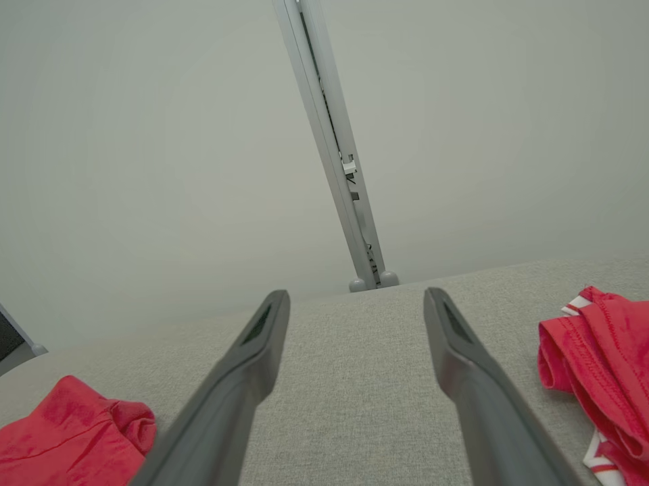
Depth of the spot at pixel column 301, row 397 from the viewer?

27.8 centimetres

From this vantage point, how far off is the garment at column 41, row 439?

24.5 centimetres

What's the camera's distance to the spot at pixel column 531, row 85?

53.6 centimetres

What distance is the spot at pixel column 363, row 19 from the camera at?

55.1 centimetres

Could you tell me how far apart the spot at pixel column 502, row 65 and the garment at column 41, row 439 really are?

72.3 centimetres

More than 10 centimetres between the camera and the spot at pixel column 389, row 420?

Yes

